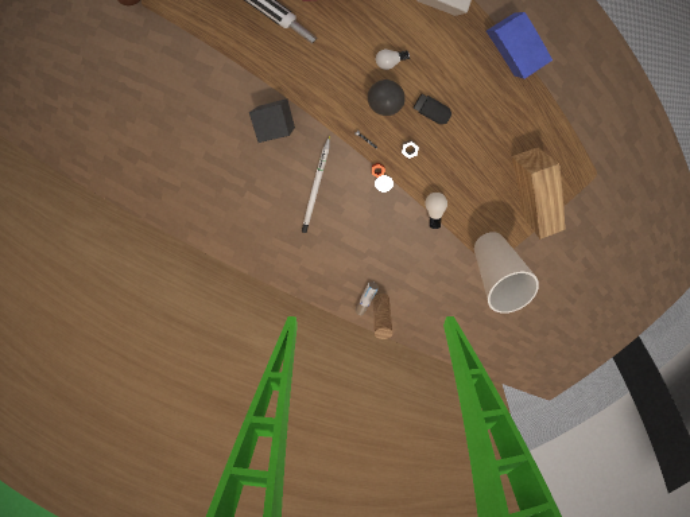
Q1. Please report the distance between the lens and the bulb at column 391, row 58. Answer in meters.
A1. 0.305

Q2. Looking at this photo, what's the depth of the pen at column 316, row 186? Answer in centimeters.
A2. 42.3

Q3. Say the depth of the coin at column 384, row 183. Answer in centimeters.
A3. 42.1

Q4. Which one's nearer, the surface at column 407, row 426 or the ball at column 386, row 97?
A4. ball at column 386, row 97

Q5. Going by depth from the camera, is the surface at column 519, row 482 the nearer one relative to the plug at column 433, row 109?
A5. Yes.

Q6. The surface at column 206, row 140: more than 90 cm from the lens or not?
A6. No.

